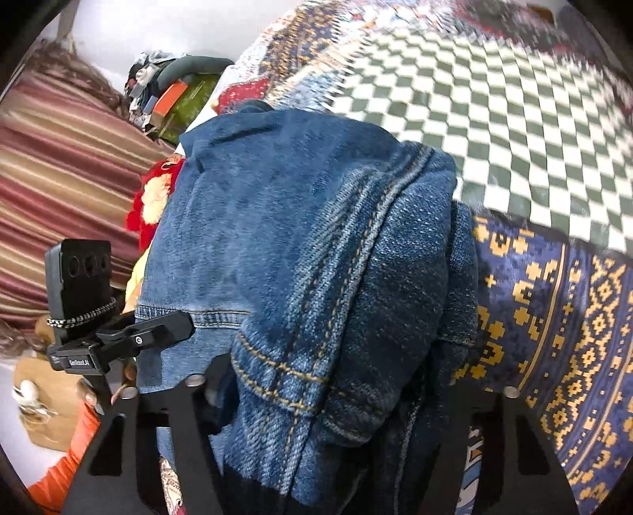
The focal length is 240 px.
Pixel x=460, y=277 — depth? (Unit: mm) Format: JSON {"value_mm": 80}
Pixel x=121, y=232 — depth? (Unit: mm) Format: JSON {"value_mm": 1261}
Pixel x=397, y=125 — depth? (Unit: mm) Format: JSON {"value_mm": 139}
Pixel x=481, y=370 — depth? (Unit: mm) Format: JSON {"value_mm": 103}
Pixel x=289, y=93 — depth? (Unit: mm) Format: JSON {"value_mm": 221}
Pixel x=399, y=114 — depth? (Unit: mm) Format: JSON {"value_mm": 139}
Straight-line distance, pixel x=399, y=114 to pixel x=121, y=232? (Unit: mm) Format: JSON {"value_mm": 1821}
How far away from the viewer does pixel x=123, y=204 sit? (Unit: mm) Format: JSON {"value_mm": 1243}
